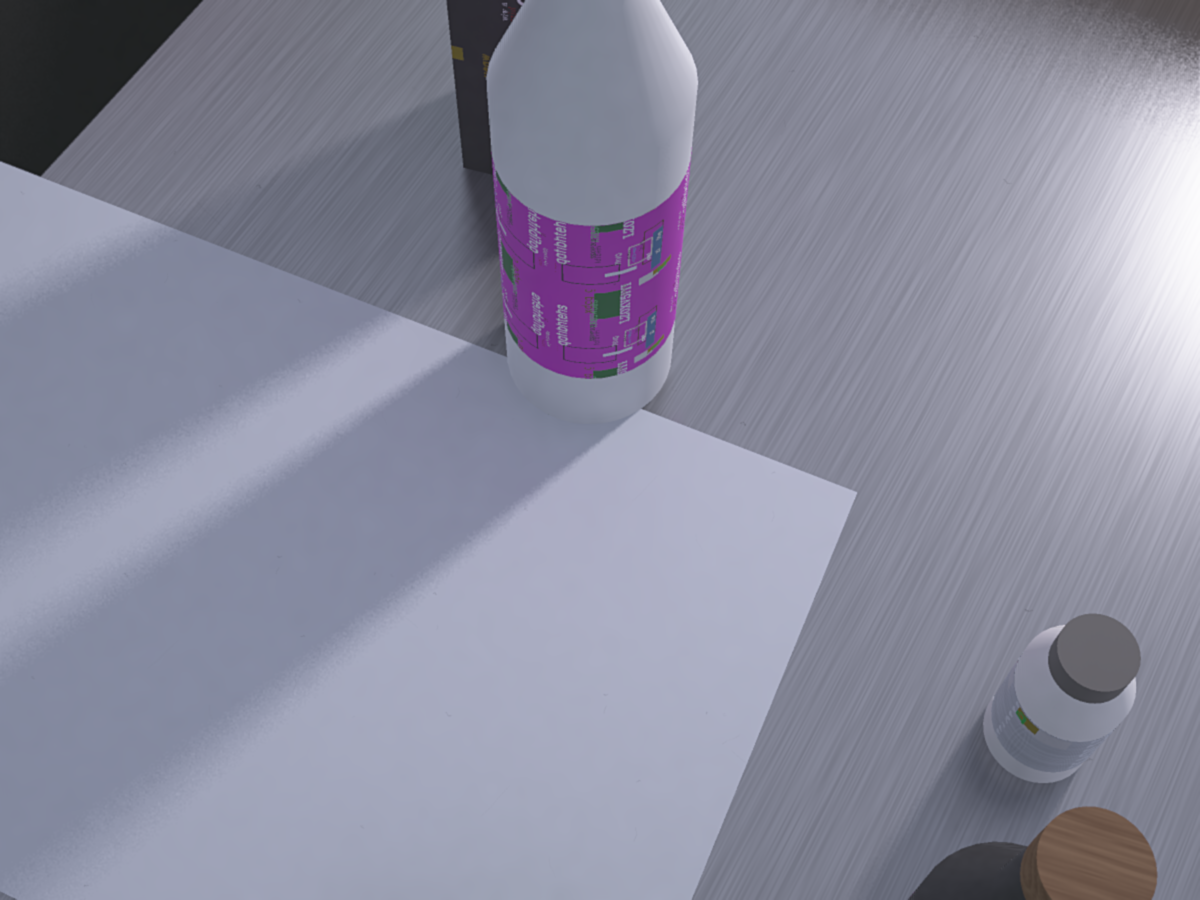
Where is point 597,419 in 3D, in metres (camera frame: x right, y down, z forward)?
(-0.001, -0.014, 0.718)

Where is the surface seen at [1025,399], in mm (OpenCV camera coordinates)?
(194, -23, 731)

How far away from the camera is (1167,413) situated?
0.729 meters

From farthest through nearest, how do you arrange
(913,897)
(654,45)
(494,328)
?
1. (494,328)
2. (654,45)
3. (913,897)

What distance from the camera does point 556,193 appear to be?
57.6cm

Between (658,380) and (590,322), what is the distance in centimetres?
8.1

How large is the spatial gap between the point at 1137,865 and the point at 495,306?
1.418ft

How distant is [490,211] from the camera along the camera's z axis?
0.778 meters

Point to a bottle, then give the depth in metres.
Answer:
(1063, 698), 0.586 metres

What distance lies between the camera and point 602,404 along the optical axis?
706 mm

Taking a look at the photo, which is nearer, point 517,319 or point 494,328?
point 517,319

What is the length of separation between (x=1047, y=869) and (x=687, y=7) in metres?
0.560

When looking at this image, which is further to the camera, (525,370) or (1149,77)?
(1149,77)

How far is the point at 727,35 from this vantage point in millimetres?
833

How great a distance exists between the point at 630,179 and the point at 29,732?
1.088 ft

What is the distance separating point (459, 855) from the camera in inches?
24.76

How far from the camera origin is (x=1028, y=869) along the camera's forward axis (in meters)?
0.408

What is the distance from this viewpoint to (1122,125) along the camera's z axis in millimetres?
808
